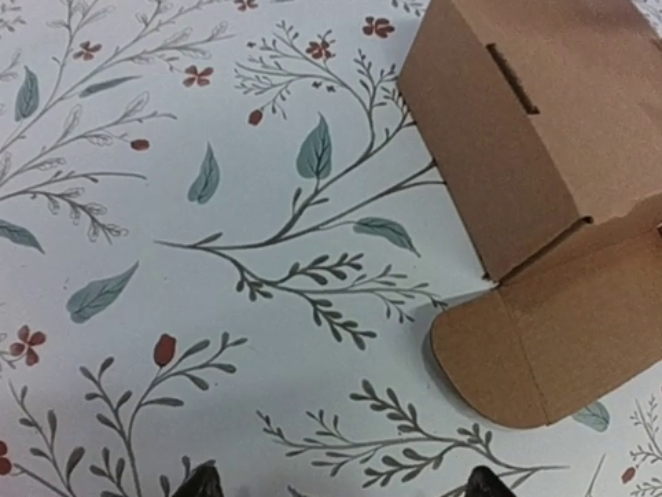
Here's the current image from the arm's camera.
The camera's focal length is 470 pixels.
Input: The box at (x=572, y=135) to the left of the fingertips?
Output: no
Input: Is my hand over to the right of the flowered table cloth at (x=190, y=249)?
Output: yes
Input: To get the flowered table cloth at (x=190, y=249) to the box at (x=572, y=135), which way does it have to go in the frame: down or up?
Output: up
